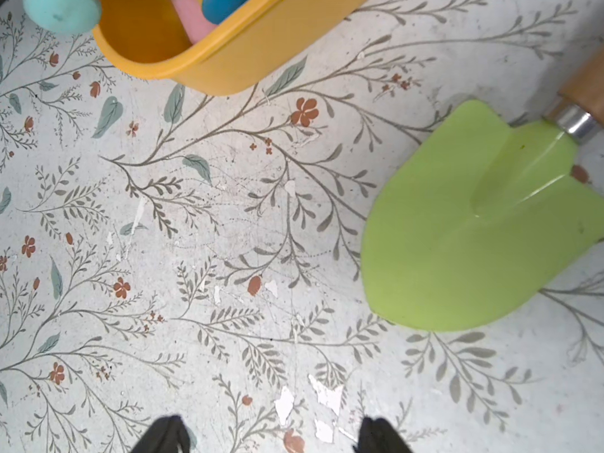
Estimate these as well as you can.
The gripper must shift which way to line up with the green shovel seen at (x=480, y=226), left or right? Hmm, right.
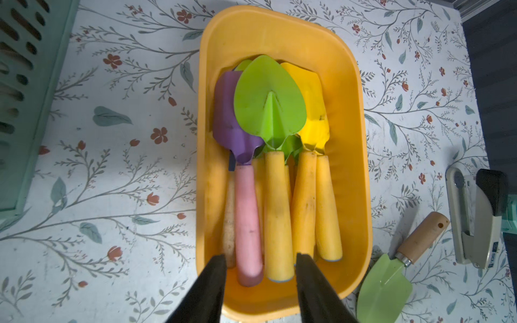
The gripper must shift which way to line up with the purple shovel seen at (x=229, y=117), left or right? Hmm, left.
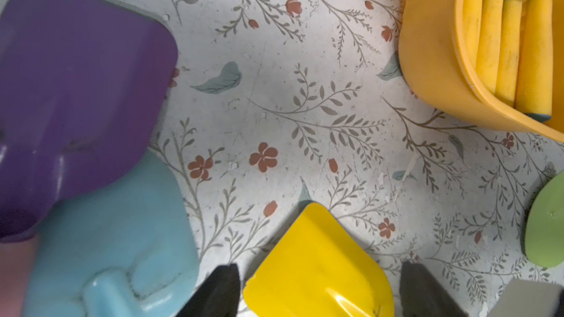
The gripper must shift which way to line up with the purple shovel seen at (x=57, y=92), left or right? Hmm, left.
